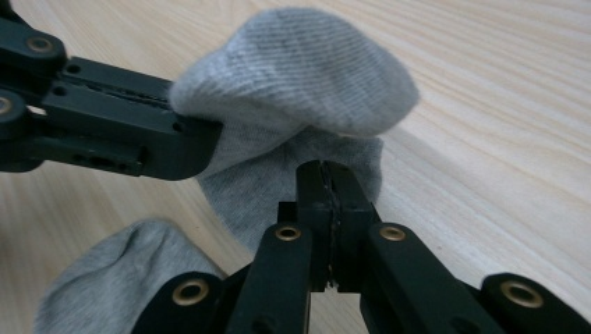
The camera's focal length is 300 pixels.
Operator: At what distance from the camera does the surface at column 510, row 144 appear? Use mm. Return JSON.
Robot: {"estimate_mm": 133}
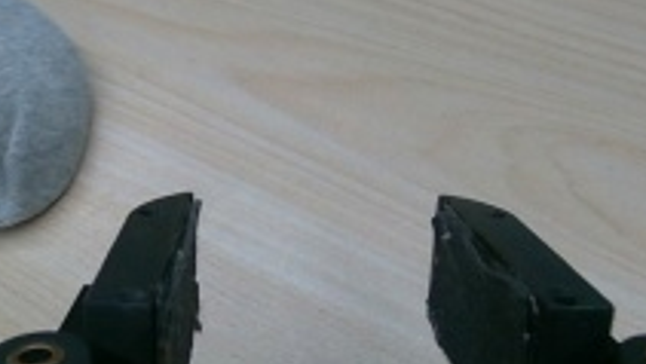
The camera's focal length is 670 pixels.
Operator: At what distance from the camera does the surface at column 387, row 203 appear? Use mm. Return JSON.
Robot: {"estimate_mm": 167}
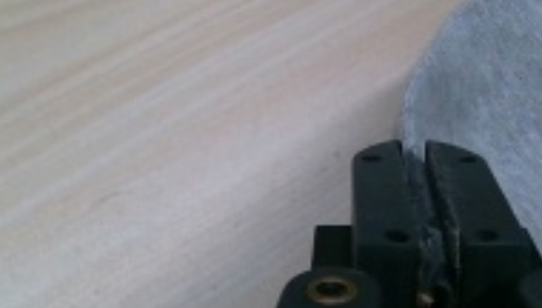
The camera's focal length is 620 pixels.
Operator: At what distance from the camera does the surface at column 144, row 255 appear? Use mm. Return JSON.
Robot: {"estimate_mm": 168}
